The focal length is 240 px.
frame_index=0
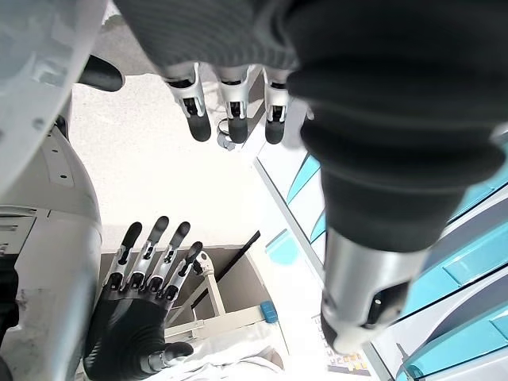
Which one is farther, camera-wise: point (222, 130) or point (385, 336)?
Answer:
point (222, 130)
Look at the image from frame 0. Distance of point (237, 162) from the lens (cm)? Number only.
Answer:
102.0
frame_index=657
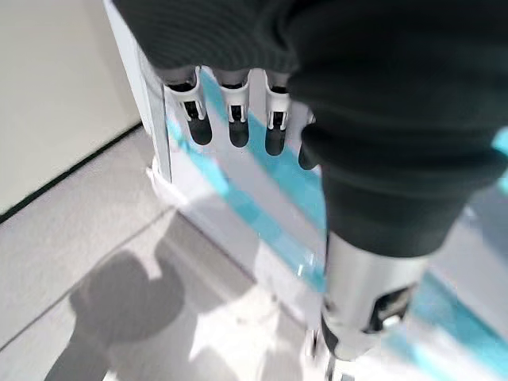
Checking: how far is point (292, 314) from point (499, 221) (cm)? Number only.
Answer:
59.8
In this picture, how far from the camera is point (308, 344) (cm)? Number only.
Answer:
65.2
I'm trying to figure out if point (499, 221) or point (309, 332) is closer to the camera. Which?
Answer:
point (499, 221)
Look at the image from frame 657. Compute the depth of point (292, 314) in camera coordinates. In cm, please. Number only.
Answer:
65.6
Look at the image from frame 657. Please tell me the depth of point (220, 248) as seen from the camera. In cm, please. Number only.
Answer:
64.5
